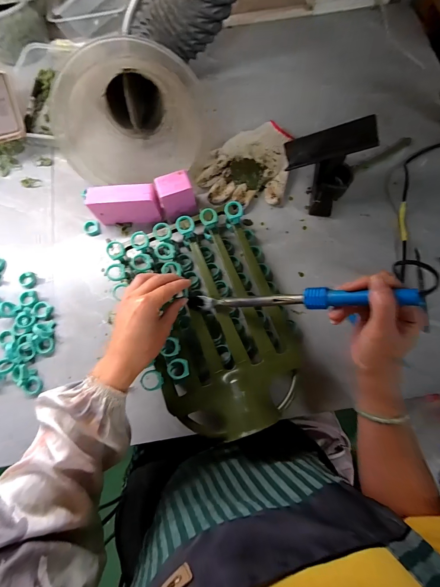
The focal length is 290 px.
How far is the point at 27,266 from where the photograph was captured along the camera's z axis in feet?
1.64

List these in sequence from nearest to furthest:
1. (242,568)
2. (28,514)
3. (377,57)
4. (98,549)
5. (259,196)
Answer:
1. (242,568)
2. (28,514)
3. (98,549)
4. (259,196)
5. (377,57)

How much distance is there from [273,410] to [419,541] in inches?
7.01

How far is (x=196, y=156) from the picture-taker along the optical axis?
1.557 feet

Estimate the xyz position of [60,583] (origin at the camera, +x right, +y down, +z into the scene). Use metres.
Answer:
(-0.143, 0.260, 0.256)

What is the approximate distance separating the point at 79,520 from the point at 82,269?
0.35 meters

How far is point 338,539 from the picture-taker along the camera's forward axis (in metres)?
0.23

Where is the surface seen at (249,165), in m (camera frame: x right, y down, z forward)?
(0.054, -0.237, 0.528)

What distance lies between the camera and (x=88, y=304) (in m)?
0.48

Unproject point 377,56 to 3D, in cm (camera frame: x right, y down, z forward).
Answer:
(33.5, -50.4, 60.7)

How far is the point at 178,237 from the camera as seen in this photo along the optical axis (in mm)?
499

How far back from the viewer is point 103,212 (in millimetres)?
481

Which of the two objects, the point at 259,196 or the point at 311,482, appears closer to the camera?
the point at 311,482

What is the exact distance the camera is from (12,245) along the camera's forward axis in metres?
0.51

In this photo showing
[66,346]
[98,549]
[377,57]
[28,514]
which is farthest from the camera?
[377,57]

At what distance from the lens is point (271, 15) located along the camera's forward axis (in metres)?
0.66

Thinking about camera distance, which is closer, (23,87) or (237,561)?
(237,561)

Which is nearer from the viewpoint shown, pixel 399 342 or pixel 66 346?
pixel 399 342

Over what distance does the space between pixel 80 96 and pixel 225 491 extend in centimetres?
54.6

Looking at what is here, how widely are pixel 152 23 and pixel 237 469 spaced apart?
717 mm

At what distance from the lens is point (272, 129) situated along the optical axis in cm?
52.9

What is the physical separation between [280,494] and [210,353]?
0.18 meters

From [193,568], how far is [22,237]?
54.4 centimetres
